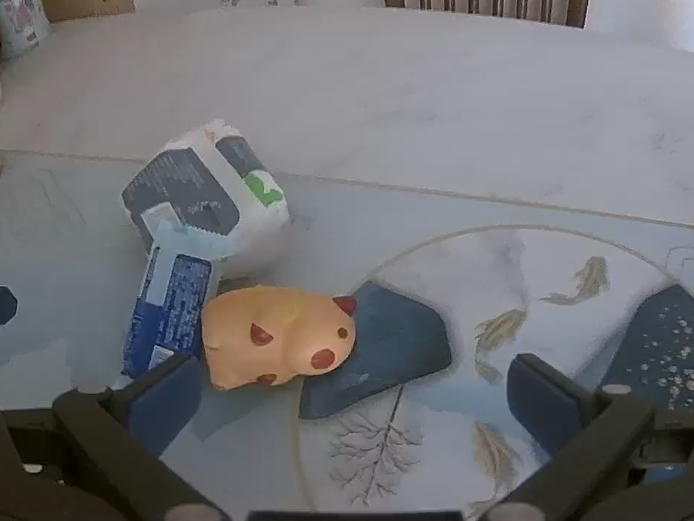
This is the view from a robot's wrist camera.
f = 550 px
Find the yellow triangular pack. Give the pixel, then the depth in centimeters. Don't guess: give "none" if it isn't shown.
none
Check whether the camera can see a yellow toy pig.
Yes
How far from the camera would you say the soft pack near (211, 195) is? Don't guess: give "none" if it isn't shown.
About 31.0 centimetres.
